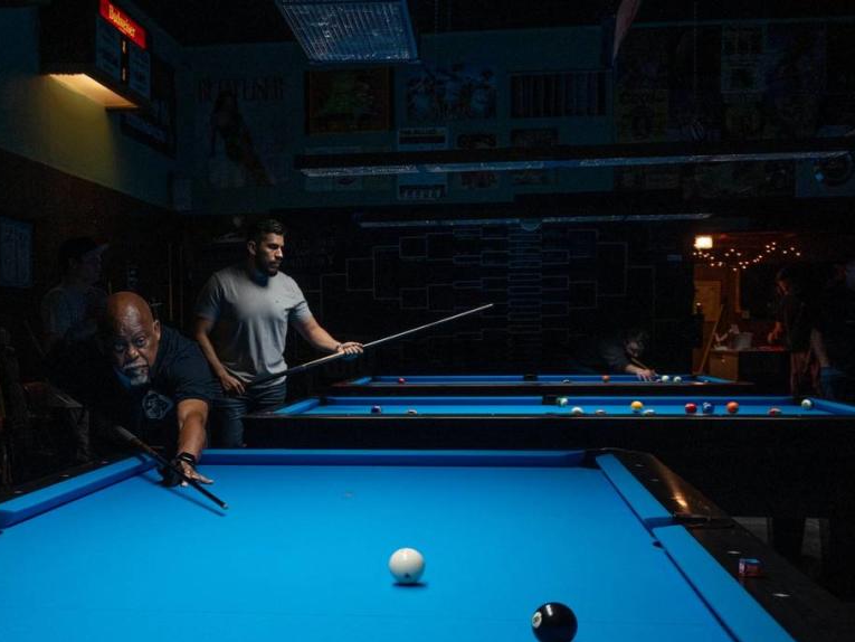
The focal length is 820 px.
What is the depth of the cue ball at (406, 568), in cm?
125.8
